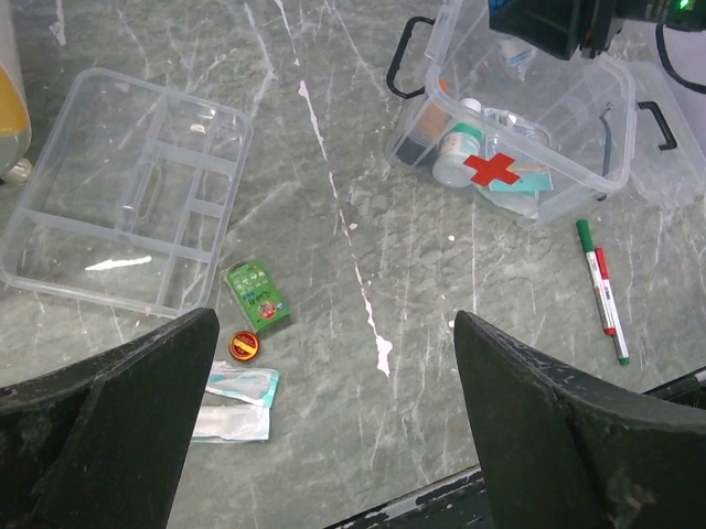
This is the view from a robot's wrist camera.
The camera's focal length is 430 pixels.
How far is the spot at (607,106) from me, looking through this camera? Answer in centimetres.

47.2

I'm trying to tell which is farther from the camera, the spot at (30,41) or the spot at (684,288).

spot at (684,288)

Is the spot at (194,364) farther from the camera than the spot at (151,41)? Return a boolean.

false

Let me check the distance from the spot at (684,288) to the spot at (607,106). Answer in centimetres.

27.1

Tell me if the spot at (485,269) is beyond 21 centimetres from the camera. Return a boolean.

true

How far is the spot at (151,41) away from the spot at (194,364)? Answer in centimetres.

43.0

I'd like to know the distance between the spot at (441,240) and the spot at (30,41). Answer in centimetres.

44.0

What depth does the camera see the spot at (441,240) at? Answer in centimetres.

46.8

